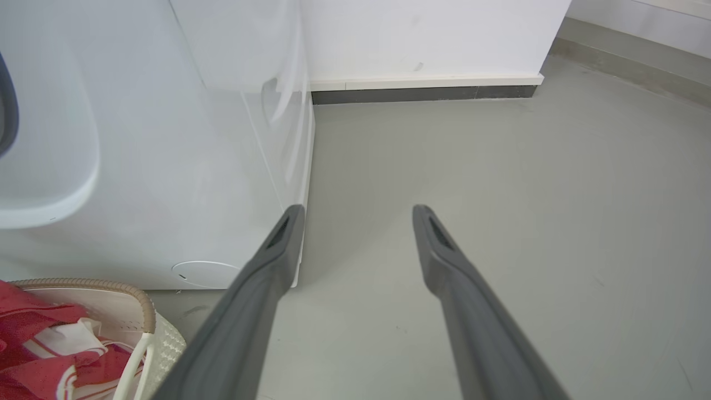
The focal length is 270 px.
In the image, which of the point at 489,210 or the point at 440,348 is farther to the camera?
the point at 489,210

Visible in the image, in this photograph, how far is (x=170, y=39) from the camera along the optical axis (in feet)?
0.502

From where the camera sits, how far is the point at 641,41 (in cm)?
97.8

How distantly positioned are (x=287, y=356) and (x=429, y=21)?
789mm

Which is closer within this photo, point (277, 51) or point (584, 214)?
point (277, 51)

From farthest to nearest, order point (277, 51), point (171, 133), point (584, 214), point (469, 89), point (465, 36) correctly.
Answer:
point (469, 89), point (465, 36), point (584, 214), point (277, 51), point (171, 133)

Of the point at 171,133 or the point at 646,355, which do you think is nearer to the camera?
the point at 171,133

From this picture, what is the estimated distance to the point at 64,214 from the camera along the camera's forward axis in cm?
27.9

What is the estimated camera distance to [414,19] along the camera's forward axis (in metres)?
0.672

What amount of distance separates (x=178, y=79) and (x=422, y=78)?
0.745 m

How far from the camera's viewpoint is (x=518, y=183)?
621 mm

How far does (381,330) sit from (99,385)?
388mm

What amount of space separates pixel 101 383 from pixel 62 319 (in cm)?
11.0

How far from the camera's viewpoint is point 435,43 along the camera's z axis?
71.6cm

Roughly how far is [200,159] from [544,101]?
0.970 metres

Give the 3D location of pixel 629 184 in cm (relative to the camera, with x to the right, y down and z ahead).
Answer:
(64.1, -2.8, 60.5)

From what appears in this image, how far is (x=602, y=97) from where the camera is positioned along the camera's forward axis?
0.832 meters

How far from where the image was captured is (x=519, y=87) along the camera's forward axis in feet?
2.653

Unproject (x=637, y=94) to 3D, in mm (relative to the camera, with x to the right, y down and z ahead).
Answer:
(933, -334, 843)

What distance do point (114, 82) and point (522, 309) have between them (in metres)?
0.579

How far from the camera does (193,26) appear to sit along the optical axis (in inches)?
6.47

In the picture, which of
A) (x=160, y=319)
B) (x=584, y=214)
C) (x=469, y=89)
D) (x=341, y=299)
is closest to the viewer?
(x=160, y=319)

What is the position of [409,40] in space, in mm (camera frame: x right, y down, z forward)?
(147, -411, 712)
